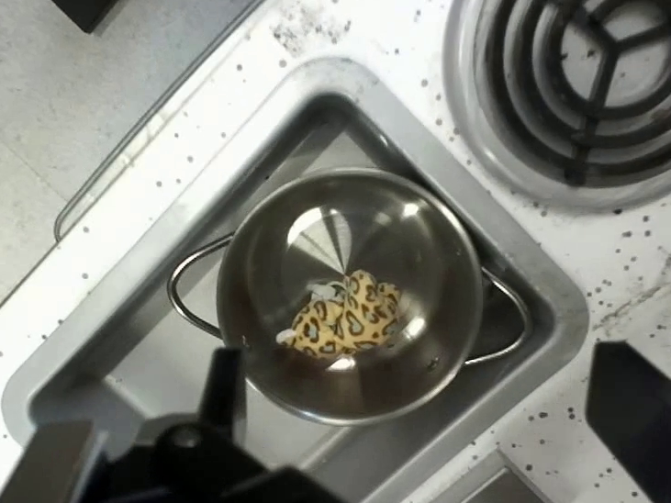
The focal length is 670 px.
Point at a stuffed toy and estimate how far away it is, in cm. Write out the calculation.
Pixel: (352, 321)
Endpoints: (275, 337), (400, 299)
Size in pixels = sqrt((400 - 275)**2 + (337 - 299)**2) = 131 px
True size ~ 6.7 cm
Depth = focal length * true size / size in pixels = 670 * 6.7 / 131 = 34.3 cm
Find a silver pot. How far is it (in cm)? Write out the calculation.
Pixel: (270, 248)
Endpoints: (278, 189), (426, 401)
Size in pixels = sqrt((426 - 278)**2 + (401 - 189)**2) = 259 px
True size ~ 12.5 cm
Depth = focal length * true size / size in pixels = 670 * 12.5 / 259 = 32.3 cm
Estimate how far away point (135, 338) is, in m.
0.383
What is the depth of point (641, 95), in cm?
28.4
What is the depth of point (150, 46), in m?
0.820
